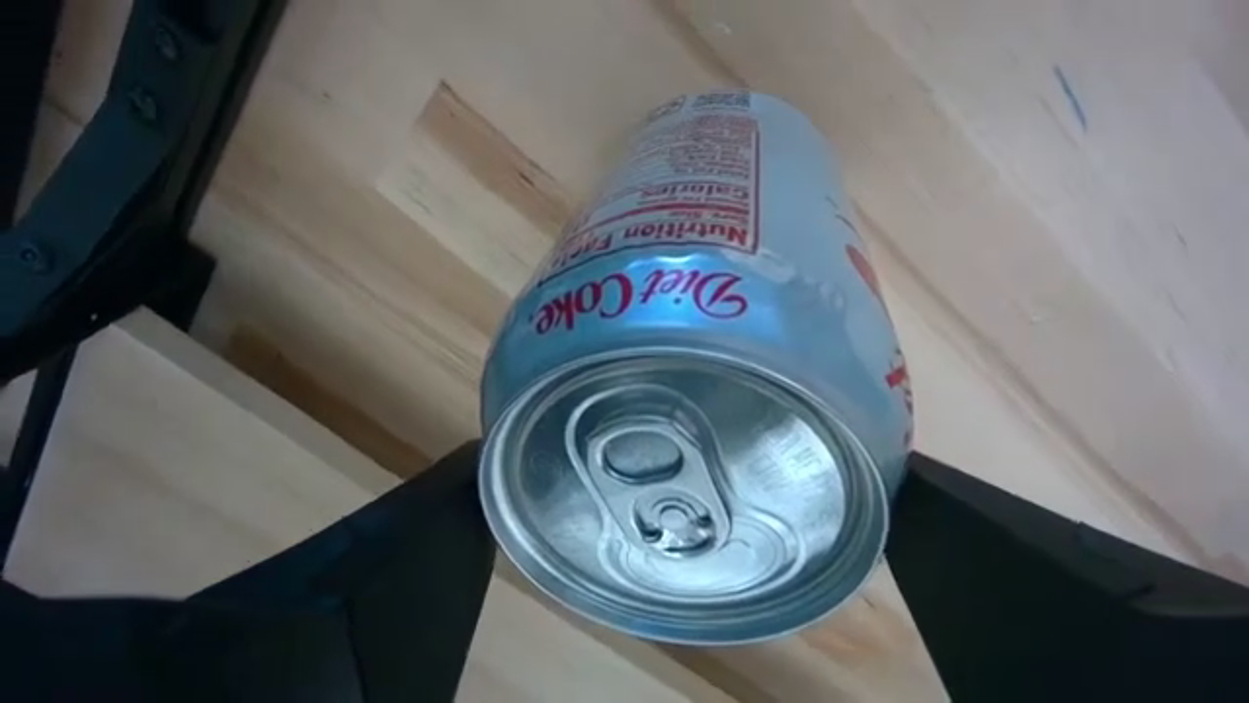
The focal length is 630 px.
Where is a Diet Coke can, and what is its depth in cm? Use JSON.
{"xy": [705, 450], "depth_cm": 8.8}
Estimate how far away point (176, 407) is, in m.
0.204
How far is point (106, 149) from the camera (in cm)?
17.3
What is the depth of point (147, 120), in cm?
17.1
